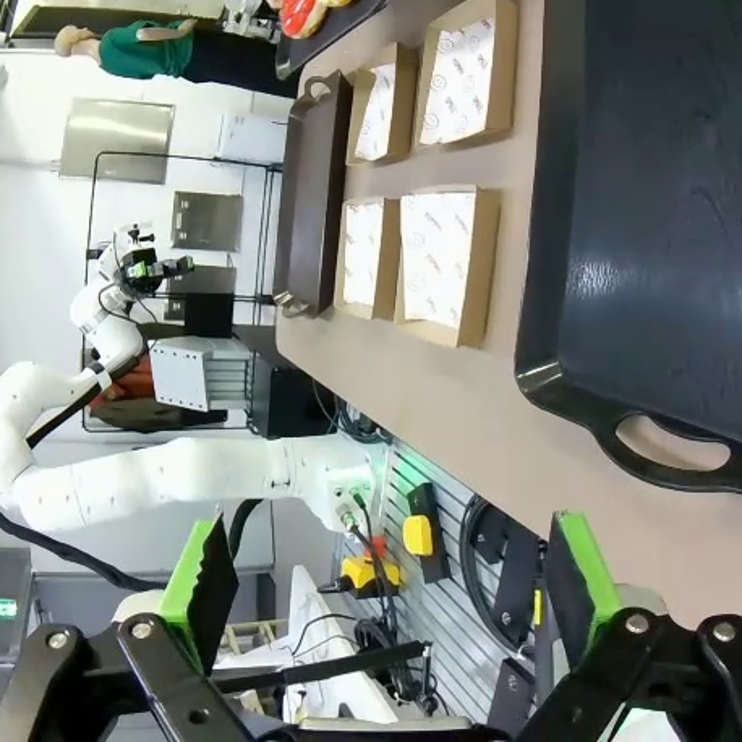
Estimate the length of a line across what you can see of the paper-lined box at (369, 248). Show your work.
Real size ≈ 14.3 cm
Endpoints: (363, 316), (374, 200)
Size in the image = √((374 − 363)² + (316 − 200)²) = 117 px
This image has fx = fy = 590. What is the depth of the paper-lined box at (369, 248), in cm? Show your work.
Distance from the camera = focal length × real size ÷ size in the image = 590 × 14.3 ÷ 117 = 72.1 cm
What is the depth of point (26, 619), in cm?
342.9
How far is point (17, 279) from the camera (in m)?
3.497
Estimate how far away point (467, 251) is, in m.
0.510
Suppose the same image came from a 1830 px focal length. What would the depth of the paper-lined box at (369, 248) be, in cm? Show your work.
Distance from the camera = focal length × real size ÷ size in the image = 1830 × 14.3 ÷ 117 = 223.7 cm
